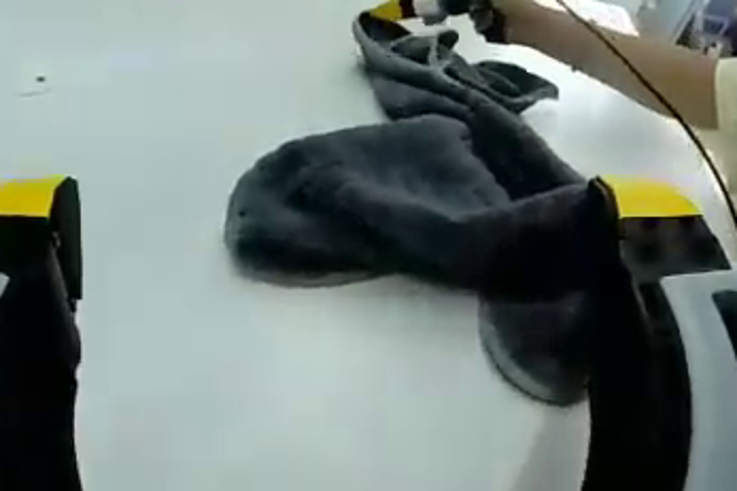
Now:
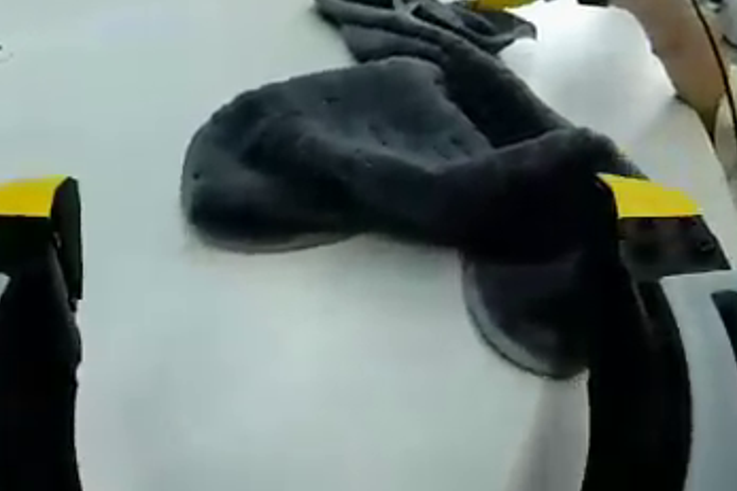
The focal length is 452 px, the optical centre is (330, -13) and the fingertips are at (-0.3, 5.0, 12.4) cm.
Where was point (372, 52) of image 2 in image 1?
[402, 109]
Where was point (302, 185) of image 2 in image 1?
[340, 228]
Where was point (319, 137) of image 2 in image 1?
[357, 186]
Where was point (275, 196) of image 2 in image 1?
[315, 235]
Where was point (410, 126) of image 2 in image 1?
[438, 178]
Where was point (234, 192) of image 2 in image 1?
[277, 229]
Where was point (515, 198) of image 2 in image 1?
[527, 246]
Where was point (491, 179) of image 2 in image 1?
[507, 229]
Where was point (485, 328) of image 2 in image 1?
[498, 360]
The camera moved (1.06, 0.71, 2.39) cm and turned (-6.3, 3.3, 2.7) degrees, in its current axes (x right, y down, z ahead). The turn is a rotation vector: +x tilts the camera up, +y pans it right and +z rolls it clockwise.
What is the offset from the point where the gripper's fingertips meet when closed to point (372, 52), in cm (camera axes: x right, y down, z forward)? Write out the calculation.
In image 1: (402, 109)
Lens distortion: small
With the camera's turn undone = (402, 109) rotated by (6.3, -3.3, -2.7) degrees = (379, 54)
Disparity in x = 379 - 372 = 7 px, too small to triangulate
Depth by eye ≈ 38.3 cm
Right of the camera = (x - centre x) * depth / focal length = (372 - 330) * 38.3 / 452 = 3.6 cm
Down from the camera = (y - centre y) * depth / focal length = (52 - (-13)) * 38.3 / 452 = 5.5 cm
From the fingertips = (right, down, depth) - fingertips = (3.6, 5.5, 38.3) - (-0.3, 5.0, 12.4) = (3.9, 0.5, 25.9) cm
If I closed now, would that point be between the fingertips? no
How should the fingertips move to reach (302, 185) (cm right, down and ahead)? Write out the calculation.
In image 1: (340, 228)
Lens distortion: too large to triangulate
Depth by eye ≈ 19.6 cm
Right of the camera ≈ -1.3 cm
Down from the camera ≈ 9.3 cm
From the fingertips = (right, down, depth) - fingertips = (-1.3, 9.3, 19.6) - (-0.3, 5.0, 12.4) = (-1.0, 4.3, 7.2) cm
If I closed now, would that point be between the fingertips? no
